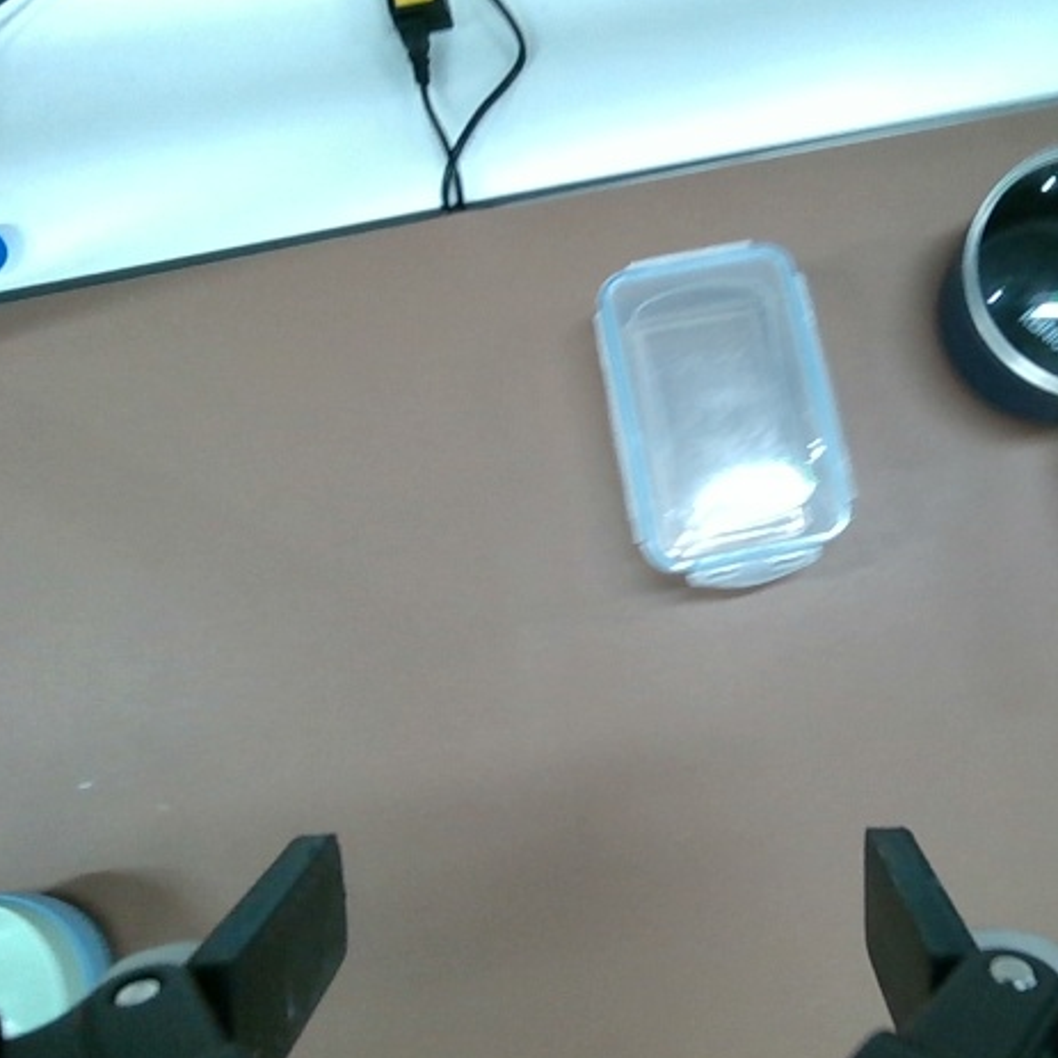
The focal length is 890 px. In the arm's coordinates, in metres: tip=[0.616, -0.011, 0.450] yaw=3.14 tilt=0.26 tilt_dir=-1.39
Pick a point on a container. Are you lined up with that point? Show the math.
Container: pixel (720, 414)
Going straight down, the gripper lands at: (676, 703)
Error right in the picture ≈ 0.035 m
Error up in the picture ≈ 0.191 m
Picture right, in the arm's axes = (cos(yaw), sin(yaw)) = (cos(3.14), sin(3.14)) = (-1.000, 0.002)
Picture up, in the arm's axes = (-sin(yaw), cos(yaw)) = (-0.002, -1.000)
Move = error right * picture right + error up * picture up = 0.035 * (-1.000, 0.002) + 0.191 * (-0.002, -1.000) = (-0.035, -0.191) m
Goal = tip + move = (0.616, -0.011) + (-0.035, -0.191) = (0.581, -0.202) m
Length of the move = sqrt((-0.035)^2 + (-0.191)^2) = 0.194 m
Lined up (within 0.02 m)? 0.194 >= 0.02, so no
